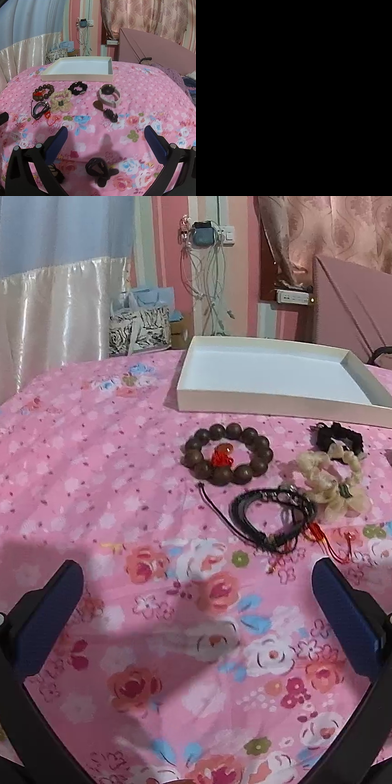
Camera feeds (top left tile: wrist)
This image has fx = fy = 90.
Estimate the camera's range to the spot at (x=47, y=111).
24.1 cm.
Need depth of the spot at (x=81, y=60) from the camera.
54.2 cm.
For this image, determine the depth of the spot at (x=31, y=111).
24.1 cm.
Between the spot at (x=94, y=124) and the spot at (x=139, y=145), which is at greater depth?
The spot at (x=94, y=124).
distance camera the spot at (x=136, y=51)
103.7 cm.
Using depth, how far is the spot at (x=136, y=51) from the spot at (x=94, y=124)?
117.2 cm.
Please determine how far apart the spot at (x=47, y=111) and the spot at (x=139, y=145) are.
25.5 cm.
